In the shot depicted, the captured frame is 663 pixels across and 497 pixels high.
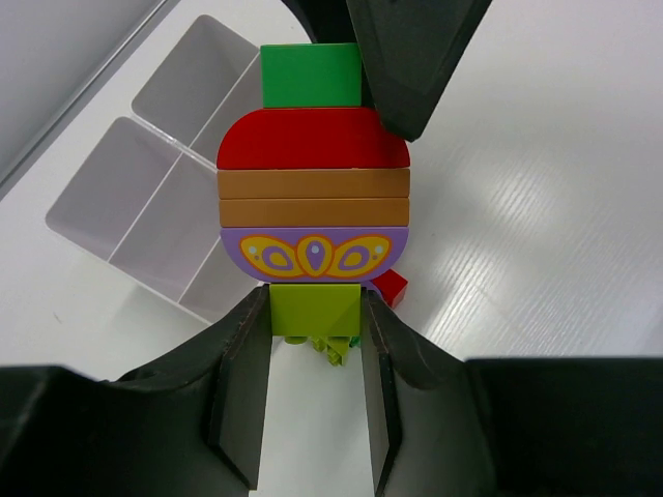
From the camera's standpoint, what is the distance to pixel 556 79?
366 millimetres

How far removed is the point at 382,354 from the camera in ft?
0.285

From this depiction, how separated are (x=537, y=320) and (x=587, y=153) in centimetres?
15.0

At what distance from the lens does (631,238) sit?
311 mm

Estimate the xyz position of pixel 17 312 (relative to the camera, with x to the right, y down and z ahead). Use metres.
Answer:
(-0.334, 0.066, 0.421)

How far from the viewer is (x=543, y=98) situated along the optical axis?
363mm

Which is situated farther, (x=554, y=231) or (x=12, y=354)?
(x=12, y=354)

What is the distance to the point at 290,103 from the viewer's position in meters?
0.128

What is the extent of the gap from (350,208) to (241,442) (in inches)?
2.89

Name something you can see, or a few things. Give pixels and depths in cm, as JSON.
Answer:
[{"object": "small red brick", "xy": [391, 288], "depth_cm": 30.9}, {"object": "lime brick", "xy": [316, 302], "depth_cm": 14.3}]

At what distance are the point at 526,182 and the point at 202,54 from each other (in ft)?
0.956

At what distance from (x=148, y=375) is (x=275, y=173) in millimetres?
75

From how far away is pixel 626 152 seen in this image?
0.332 m

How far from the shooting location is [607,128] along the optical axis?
341 mm

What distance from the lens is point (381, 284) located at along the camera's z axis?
1.022 feet

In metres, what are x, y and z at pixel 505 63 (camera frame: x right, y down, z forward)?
(0.161, -0.176, 0.382)

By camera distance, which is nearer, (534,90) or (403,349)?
(403,349)

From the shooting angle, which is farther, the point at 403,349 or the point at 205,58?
the point at 205,58
